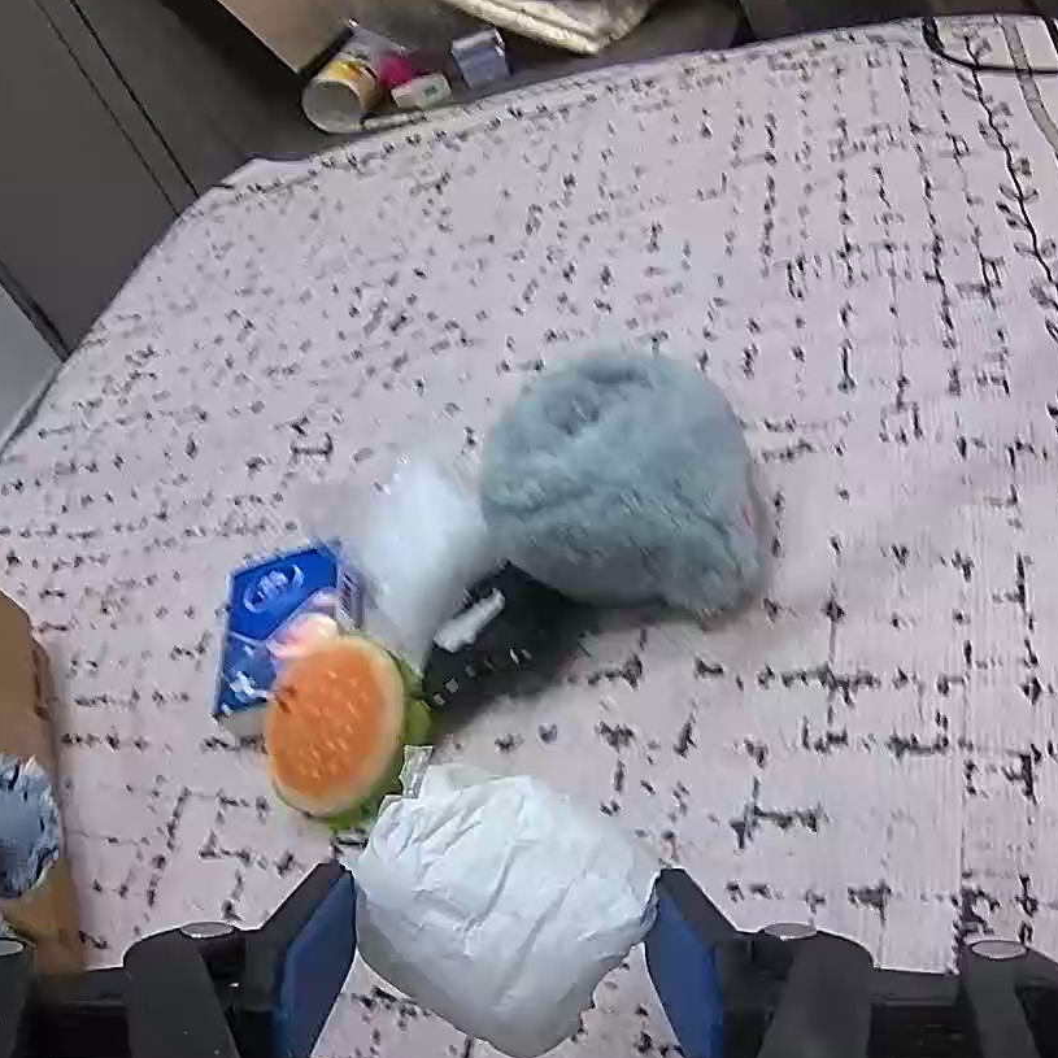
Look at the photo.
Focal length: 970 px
**To reach where the grey plush sits, must the white crinkled soft packet move closer to the camera or farther from the camera? Answer in JSON.**
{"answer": "farther"}

**Is the width of the grey plush larger than 5 cm? Answer in JSON.**
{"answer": true}

**Against the white crinkled soft packet, is the grey plush down or up in the picture? Answer in JSON.**
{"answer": "up"}

